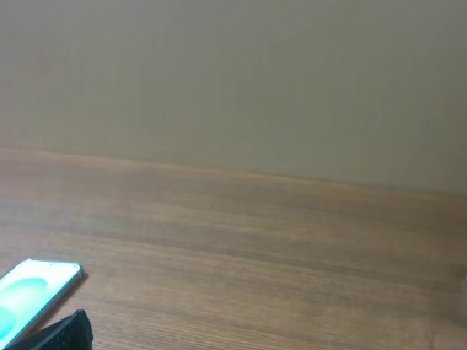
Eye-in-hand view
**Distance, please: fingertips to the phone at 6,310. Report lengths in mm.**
352 mm

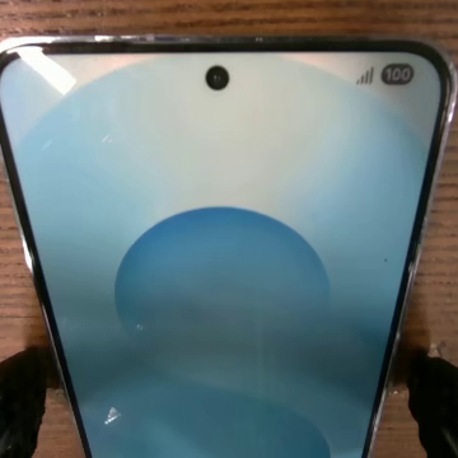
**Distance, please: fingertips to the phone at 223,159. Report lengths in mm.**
53 mm

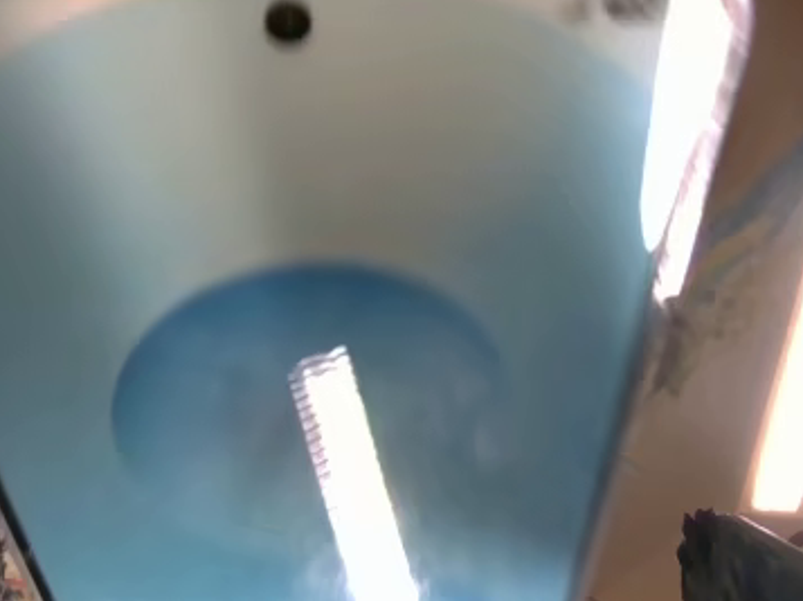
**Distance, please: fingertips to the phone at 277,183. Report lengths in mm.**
53 mm

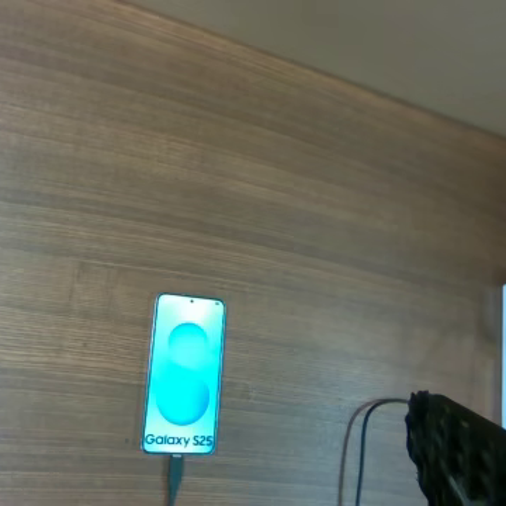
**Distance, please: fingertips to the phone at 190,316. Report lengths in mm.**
348 mm

